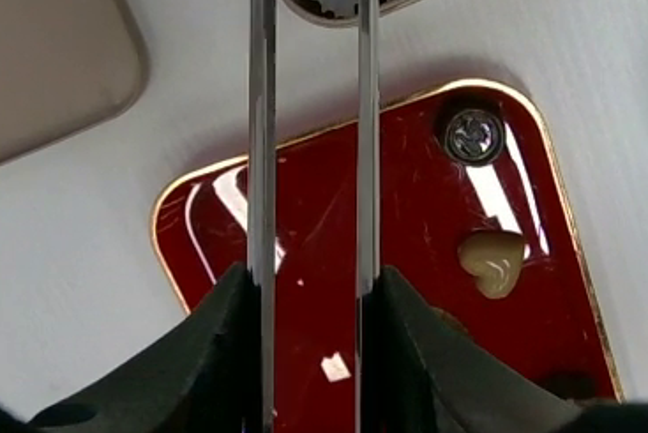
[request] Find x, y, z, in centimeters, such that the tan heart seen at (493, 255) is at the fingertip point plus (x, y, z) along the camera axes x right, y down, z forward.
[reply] (7.2, 0.5, 13.8)
